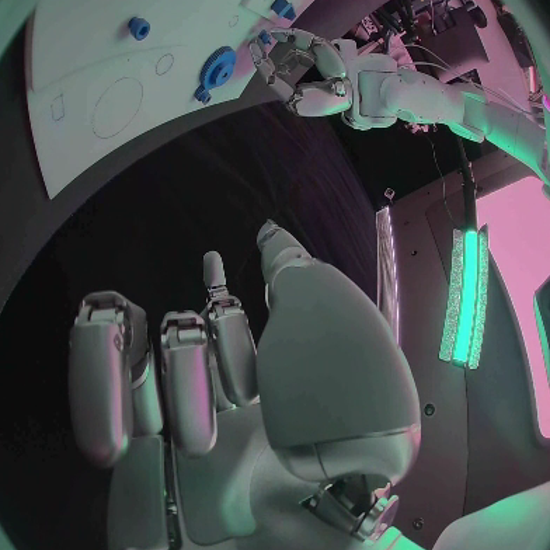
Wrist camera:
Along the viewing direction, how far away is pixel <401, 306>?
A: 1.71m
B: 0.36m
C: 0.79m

A

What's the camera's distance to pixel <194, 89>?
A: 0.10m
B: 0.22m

B

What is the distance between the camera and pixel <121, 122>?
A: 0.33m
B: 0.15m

B

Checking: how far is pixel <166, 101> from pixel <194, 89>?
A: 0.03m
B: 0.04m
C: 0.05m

C

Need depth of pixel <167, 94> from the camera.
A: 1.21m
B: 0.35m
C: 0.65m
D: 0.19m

D

